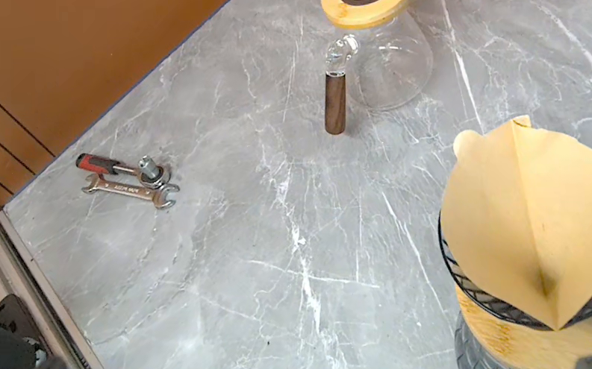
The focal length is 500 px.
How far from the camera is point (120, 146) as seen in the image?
696mm

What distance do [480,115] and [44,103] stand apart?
1.999 feet

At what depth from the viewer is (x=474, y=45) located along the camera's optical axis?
1.860 ft

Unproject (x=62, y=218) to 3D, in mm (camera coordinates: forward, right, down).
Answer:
(660, -286, 33)

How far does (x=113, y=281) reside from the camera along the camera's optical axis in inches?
22.60

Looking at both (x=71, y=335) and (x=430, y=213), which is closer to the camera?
(x=430, y=213)

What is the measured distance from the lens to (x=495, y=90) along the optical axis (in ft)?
1.713

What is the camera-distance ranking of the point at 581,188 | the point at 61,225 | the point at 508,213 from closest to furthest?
the point at 581,188, the point at 508,213, the point at 61,225

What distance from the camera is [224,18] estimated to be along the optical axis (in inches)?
30.72

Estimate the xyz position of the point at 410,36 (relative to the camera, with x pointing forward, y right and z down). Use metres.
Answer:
(0.600, 0.144, -0.175)

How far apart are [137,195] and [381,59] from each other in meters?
0.331

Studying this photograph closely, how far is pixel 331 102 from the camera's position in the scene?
508 millimetres

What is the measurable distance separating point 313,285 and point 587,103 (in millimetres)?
314

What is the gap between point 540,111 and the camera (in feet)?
1.604

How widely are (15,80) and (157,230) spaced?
32.0 centimetres

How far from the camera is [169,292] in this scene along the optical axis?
21.22 inches

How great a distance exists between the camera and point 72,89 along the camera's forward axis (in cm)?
76.8

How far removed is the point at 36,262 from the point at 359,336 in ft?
1.331

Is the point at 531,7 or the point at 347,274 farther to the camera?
the point at 531,7

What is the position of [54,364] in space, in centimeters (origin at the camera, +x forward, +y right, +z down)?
(9.9, -4.2, 2.9)

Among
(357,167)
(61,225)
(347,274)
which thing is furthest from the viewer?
(61,225)

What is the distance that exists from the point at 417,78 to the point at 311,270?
0.781 feet

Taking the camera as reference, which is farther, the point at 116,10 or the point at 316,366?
the point at 116,10
